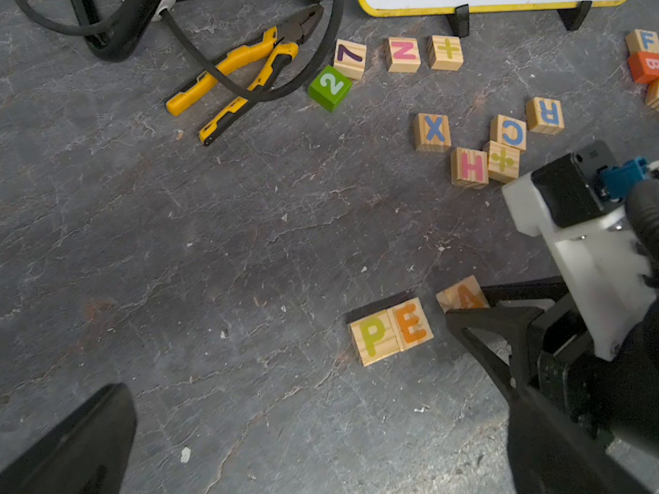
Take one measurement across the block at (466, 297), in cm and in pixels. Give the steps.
Real span ≈ 3.7 cm
Edge pixels: (442, 309), (481, 290)
Span in pixels = √((481 − 442)² + (309 − 290)²) = 43 px
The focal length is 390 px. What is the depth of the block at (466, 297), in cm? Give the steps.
Distance from the camera = focal length × real span ÷ span in pixels = 390 × 3.7 ÷ 43 = 33.6 cm
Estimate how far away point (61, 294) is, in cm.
27.1
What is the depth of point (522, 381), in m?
0.224
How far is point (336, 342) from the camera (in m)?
0.290
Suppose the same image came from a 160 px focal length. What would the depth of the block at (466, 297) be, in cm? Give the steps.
Distance from the camera = focal length × real span ÷ span in pixels = 160 × 3.7 ÷ 43 = 13.8 cm
